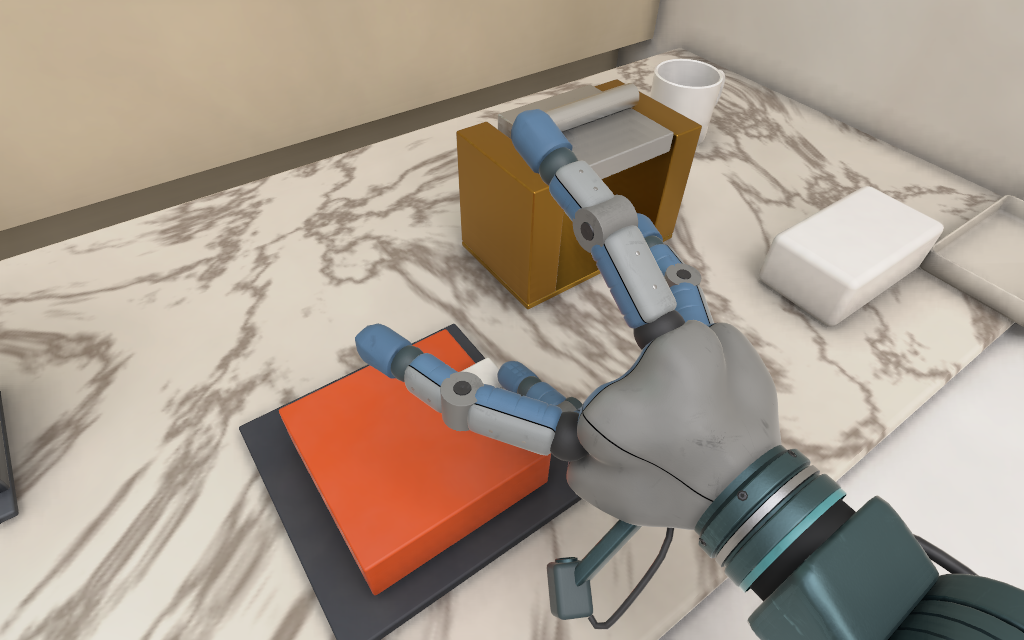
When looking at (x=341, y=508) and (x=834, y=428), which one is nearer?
(x=341, y=508)

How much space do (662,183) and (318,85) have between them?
18.28 inches

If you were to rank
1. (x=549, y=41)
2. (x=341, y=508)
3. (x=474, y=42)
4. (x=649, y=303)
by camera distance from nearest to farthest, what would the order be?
1. (x=649, y=303)
2. (x=341, y=508)
3. (x=474, y=42)
4. (x=549, y=41)

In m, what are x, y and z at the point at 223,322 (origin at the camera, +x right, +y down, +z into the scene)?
(-0.270, 0.002, 0.552)

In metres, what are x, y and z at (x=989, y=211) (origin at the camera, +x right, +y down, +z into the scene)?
(0.543, -0.123, 0.670)

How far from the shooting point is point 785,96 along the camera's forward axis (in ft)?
2.949

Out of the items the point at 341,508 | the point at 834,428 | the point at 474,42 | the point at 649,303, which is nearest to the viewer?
the point at 649,303

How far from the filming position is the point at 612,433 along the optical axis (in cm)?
24.2

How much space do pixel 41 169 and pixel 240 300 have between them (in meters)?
0.289

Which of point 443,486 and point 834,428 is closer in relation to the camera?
point 443,486

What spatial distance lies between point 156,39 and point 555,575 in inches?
26.44

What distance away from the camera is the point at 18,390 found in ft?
1.621

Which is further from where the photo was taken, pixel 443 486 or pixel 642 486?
pixel 443 486

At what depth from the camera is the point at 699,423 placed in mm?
234

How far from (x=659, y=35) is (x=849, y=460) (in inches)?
33.34

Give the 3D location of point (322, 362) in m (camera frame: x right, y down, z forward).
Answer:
(-0.168, 0.038, 0.521)

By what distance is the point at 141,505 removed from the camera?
1.398ft

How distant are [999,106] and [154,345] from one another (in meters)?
0.947

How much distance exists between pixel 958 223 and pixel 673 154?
0.389 metres

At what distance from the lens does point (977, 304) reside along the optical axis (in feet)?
1.934

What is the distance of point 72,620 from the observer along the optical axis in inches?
14.67

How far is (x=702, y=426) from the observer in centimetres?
23.4

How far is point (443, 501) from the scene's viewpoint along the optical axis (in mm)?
374
